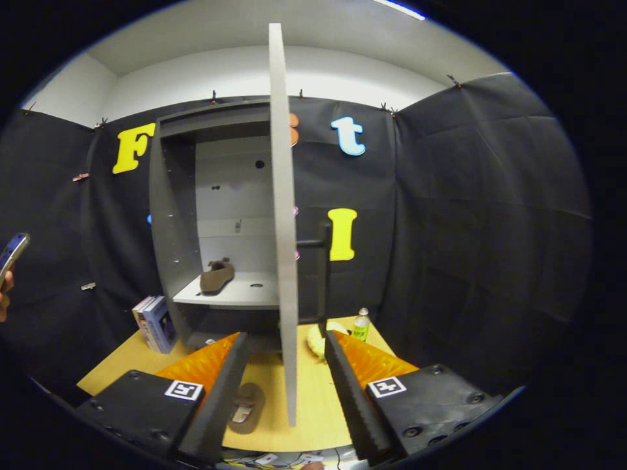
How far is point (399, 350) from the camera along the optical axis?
1.079m

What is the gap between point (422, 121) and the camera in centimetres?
91.2

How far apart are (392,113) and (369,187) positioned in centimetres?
65.3

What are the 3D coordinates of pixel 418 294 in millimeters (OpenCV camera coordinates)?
(581, 356, 1029)

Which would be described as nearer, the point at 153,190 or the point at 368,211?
the point at 153,190

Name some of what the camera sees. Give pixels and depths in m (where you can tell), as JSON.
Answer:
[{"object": "phone", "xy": [7, 265]}, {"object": "black cloth wall", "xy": [484, 215]}, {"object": "wooden table", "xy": [125, 361]}, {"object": "green-labelled bottle", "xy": [360, 325], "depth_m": 0.706}, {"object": "cabinet door", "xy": [283, 222], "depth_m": 0.165}, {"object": "shoe cabinet", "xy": [174, 222], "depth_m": 0.551}]

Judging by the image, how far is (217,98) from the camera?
2.736ft

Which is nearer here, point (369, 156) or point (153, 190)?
point (153, 190)

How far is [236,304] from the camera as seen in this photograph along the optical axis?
1.721 feet

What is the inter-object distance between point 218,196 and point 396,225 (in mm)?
961

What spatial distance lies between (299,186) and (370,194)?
1.311ft

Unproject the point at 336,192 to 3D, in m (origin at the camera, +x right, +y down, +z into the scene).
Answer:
(0.121, -0.256, 1.099)

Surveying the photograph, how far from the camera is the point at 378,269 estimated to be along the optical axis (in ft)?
3.972

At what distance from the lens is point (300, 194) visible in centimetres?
105.8

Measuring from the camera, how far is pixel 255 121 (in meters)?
0.484

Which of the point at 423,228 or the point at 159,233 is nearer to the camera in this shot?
the point at 159,233

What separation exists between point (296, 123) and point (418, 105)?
0.726m

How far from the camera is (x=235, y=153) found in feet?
2.376
